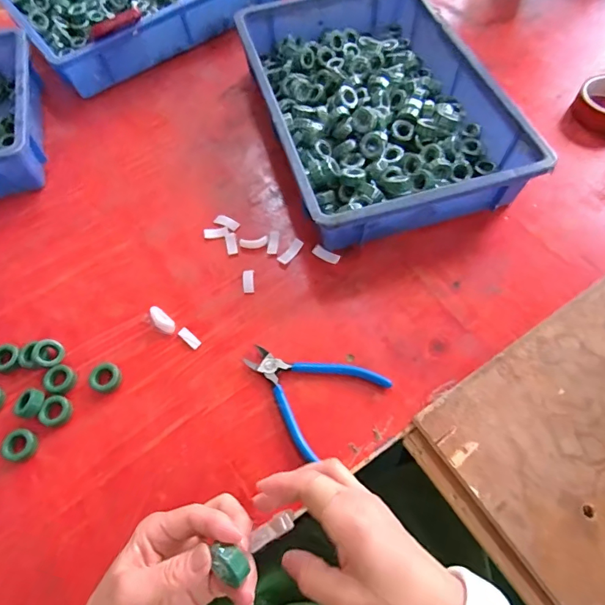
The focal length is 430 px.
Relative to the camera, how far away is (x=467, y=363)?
0.457 metres

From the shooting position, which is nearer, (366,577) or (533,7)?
(366,577)

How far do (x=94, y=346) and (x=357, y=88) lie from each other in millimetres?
481

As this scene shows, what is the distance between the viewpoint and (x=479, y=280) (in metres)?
0.505

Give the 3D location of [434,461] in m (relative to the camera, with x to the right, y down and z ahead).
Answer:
(0.129, 0.155, 0.420)

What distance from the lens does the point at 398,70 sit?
60.8 cm

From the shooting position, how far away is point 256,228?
55.3cm

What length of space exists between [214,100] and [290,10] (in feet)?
0.608

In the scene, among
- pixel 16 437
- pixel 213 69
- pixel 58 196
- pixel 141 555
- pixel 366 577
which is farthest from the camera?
pixel 213 69

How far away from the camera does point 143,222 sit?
1.852 ft

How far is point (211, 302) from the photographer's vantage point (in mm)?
507

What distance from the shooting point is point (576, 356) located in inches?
17.58

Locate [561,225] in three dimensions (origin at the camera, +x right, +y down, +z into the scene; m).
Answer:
(0.326, -0.097, 0.543)

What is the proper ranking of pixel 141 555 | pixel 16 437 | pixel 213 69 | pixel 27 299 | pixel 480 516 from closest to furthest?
1. pixel 141 555
2. pixel 480 516
3. pixel 16 437
4. pixel 27 299
5. pixel 213 69

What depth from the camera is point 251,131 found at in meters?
0.638

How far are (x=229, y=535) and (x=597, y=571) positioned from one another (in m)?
0.313

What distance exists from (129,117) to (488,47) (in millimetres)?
602

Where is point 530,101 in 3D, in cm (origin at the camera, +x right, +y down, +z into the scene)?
(33.8, -29.8, 64.0)

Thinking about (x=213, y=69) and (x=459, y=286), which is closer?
(x=459, y=286)

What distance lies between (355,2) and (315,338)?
1.866 feet

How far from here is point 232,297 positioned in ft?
1.672

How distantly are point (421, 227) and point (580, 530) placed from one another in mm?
345
